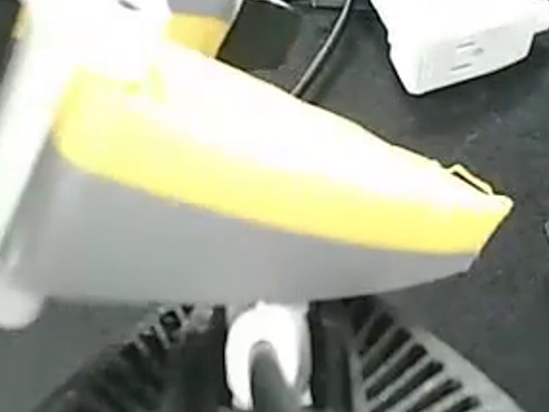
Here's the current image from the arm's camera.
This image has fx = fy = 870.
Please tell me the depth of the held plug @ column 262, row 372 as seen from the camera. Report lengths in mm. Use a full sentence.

The held plug @ column 262, row 372 sits 113 mm from the camera.

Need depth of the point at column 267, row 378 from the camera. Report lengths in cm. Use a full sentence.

Seen from the camera, the point at column 267, row 378 lies at a depth of 11.1 cm.

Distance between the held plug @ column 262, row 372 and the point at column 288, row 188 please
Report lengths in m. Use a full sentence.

The held plug @ column 262, row 372 and the point at column 288, row 188 are 0.034 m apart.

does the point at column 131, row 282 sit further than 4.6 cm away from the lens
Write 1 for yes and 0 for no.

1

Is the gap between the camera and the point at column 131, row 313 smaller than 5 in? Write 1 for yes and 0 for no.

0

